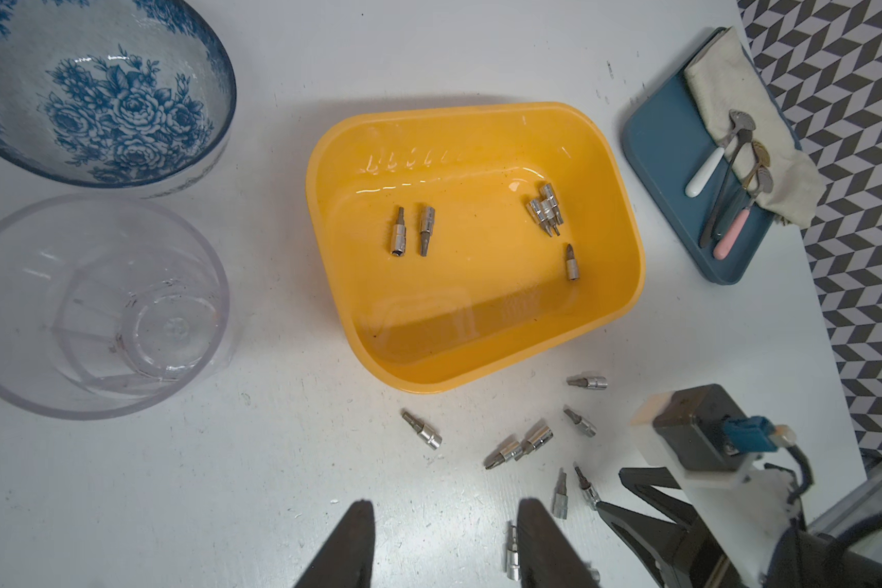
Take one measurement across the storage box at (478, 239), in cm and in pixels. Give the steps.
Actual size: about 17.4 cm
Edges: (439, 108), (515, 363)
Apparent size = sqrt((515 - 439)^2 + (363 - 108)^2) = 266 px
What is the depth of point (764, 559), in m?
0.17
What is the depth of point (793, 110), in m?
0.52
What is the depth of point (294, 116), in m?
0.27
